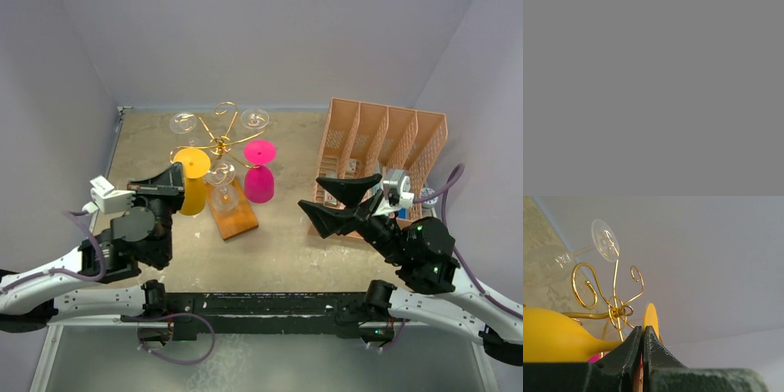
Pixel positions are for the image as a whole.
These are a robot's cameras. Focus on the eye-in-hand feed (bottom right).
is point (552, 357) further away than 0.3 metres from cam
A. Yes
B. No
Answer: B.
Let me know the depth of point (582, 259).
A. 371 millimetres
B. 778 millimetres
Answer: B.
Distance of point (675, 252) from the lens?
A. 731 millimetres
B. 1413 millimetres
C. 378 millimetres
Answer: A.
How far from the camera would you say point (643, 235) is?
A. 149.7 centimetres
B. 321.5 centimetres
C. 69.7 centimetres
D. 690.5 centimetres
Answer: C.
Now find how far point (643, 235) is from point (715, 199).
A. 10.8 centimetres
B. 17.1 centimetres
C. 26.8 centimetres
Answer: C.
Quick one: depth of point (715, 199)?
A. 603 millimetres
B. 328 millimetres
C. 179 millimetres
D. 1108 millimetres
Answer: A.
